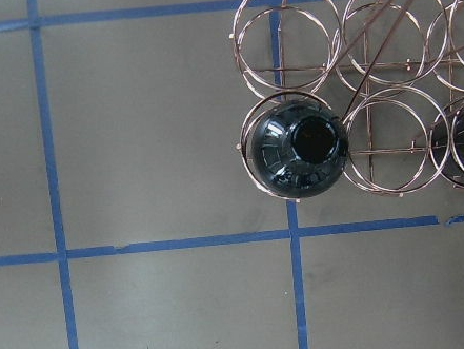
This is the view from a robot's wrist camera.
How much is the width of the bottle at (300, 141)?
Best guess: 6.9 cm.
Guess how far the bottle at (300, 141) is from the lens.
Roughly 25.7 cm from the viewpoint.
